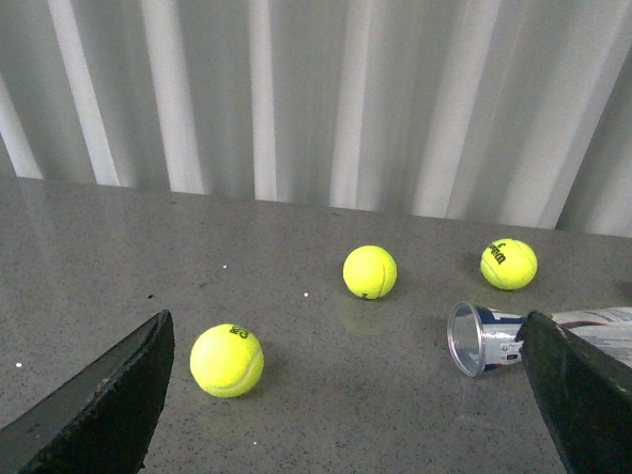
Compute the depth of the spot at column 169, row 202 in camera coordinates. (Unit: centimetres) 73.7 centimetres
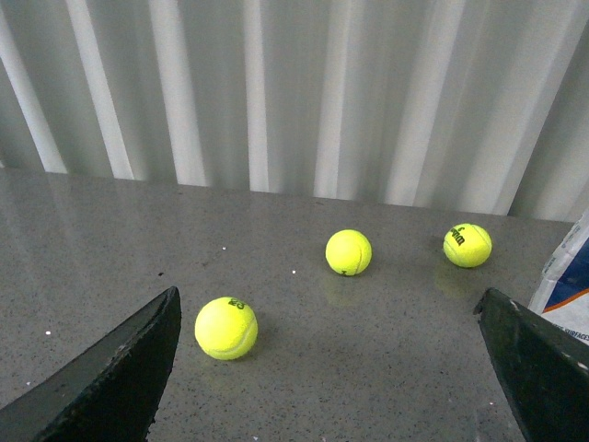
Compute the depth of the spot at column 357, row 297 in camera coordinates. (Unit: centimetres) 50.7 centimetres
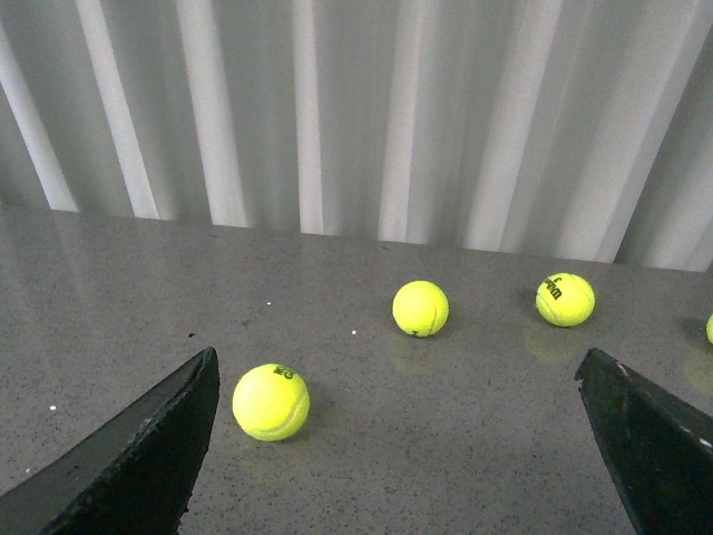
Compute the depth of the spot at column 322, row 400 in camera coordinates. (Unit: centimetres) 44.8 centimetres
